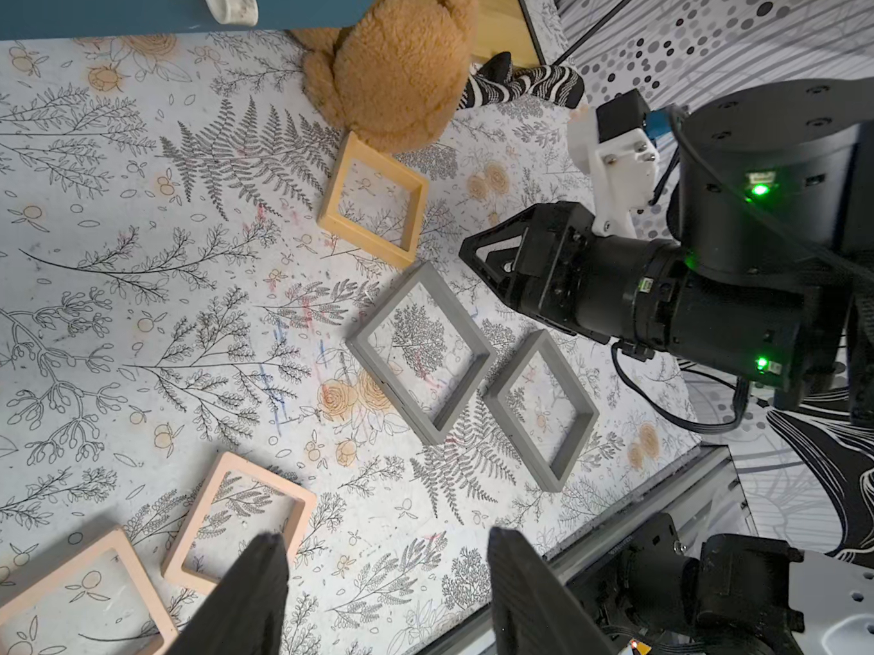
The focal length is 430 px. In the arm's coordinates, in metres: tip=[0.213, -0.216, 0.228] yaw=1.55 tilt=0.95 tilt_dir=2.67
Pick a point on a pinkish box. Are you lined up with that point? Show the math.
Pinkish box: pixel (239, 524)
Where the gripper would land, going straight down: (204, 500)
Gap right in the picture ≈ 0.026 m
Gap up in the picture ≈ -0.015 m
Picture right, in the arm's axes = (cos(yaw), sin(yaw)) = (cos(1.55), sin(1.55)) = (0.021, 1.000)
Picture up, in the arm's axes = (-sin(yaw), cos(yaw)) = (-1.000, 0.021)
Move = gap right × picture right + gap up × picture up = 0.026 × (0.021, 1.000) + (-0.015) × (-1.000, 0.021) = (0.016, 0.026) m
New position = tip + move = (0.213, -0.216) + (0.016, 0.026) = (0.229, -0.190) m
Length of the move = √(0.016² + 0.026²) = 0.031 m
Lined up (within 0.02 m)? 0.031 ≥ 0.02, so no
